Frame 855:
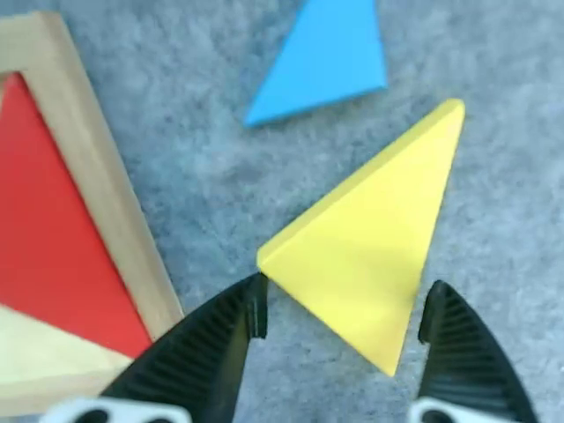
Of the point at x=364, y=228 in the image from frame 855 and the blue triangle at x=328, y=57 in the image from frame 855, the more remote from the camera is the point at x=364, y=228 in the image from frame 855.
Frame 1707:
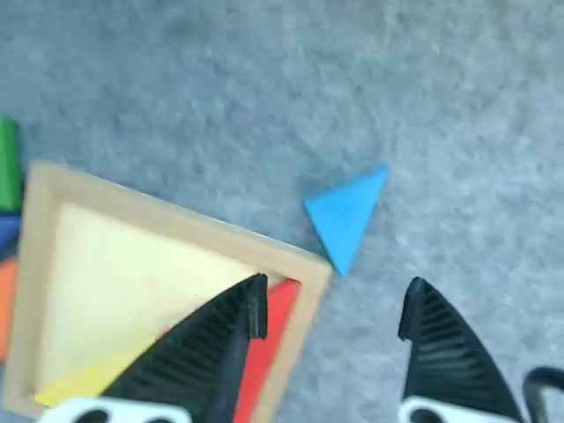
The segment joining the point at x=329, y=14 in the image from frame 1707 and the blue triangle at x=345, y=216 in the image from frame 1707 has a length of 7.2 cm.
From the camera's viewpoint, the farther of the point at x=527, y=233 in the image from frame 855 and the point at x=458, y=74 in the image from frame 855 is the point at x=527, y=233 in the image from frame 855.
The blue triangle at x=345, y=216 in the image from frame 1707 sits 15.3 cm from the camera.
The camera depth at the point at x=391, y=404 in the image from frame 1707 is 18.2 cm.
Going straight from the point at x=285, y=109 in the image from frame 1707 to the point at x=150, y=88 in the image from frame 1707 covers 5.1 cm.
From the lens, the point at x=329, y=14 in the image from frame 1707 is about 14.0 cm away.
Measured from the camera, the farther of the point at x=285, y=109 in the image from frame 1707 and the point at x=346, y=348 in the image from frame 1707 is the point at x=346, y=348 in the image from frame 1707.
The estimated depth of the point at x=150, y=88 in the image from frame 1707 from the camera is 14.9 cm.
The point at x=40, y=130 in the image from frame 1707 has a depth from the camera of 15.5 cm.
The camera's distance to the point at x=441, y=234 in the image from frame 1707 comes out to 16.0 cm.
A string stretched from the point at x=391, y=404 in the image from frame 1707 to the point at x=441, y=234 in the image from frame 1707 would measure 8.3 cm.
